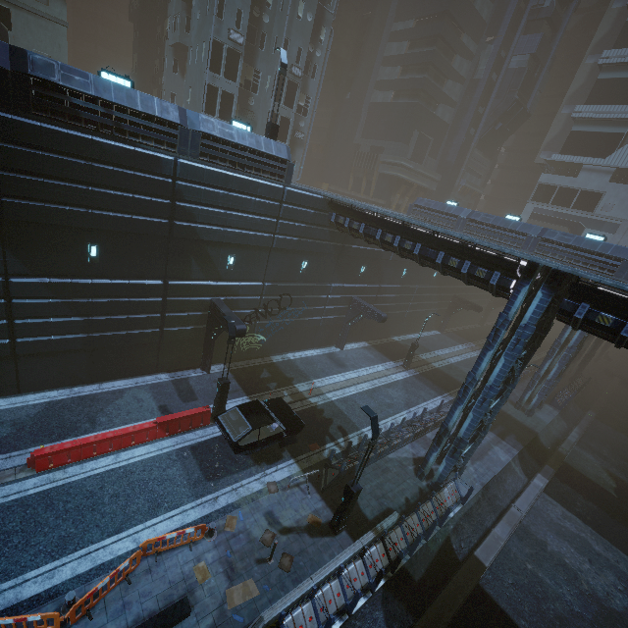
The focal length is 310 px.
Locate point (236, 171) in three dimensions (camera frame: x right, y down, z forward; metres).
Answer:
(-4.05, -7.50, 16.50)

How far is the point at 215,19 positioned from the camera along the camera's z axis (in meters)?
23.9

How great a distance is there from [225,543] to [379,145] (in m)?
48.2

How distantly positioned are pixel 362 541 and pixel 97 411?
13299 mm

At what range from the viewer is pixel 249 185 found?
16.8m

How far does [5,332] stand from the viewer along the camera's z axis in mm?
13328

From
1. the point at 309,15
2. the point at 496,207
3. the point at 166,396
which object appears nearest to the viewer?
the point at 166,396

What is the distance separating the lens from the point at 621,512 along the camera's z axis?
65.3 ft

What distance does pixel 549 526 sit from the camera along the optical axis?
17391mm

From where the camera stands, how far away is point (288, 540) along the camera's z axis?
1209 centimetres

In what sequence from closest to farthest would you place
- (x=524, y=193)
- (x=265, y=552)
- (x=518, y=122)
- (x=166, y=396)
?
(x=265, y=552) < (x=166, y=396) < (x=518, y=122) < (x=524, y=193)

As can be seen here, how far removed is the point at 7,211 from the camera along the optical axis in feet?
38.5

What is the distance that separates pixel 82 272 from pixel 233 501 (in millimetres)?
12037

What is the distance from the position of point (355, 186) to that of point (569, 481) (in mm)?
43171

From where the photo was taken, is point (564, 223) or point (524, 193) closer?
point (564, 223)

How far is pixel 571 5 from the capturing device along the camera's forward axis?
40.9m

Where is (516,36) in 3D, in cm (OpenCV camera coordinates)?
(2708, -3705, 4197)

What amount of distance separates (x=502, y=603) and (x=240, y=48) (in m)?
38.7

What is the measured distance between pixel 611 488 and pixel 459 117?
47077mm

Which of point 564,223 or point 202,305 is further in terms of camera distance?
point 564,223

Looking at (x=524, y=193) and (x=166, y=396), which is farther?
(x=524, y=193)

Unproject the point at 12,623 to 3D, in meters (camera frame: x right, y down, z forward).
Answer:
(-7.53, 7.72, 7.83)

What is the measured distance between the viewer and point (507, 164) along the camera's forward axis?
2404 inches
